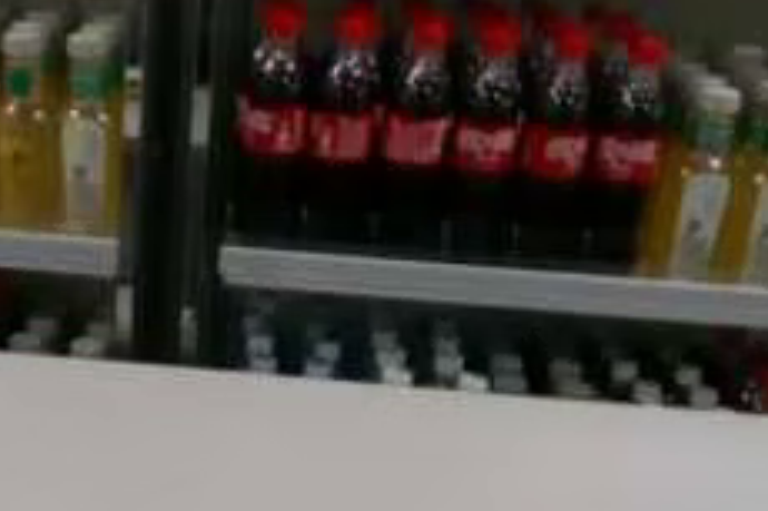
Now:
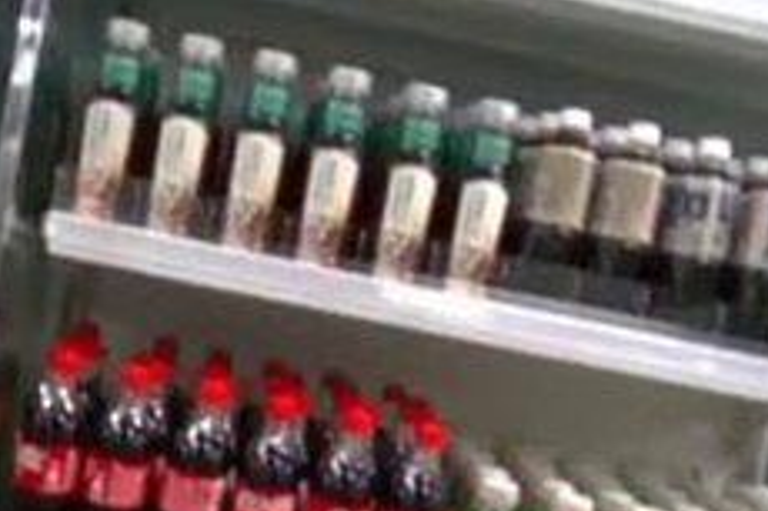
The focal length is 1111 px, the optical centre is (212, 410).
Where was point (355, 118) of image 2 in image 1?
out of view
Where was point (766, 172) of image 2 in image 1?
out of view
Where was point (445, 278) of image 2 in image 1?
out of view
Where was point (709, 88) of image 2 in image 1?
out of view
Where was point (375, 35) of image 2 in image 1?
out of view
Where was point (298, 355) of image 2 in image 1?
out of view
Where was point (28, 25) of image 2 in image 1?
out of view
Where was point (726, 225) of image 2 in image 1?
out of view
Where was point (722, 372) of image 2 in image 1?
out of view
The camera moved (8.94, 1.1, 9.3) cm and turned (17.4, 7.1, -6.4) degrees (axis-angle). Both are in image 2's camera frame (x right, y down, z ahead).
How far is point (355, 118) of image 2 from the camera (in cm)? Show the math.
Match in image 1: out of view, so can't triangulate
Depth by eye ≈ 105.3 cm
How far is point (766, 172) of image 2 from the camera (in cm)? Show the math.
Match in image 1: out of view, so can't triangulate
Depth by eye ≈ 105.4 cm
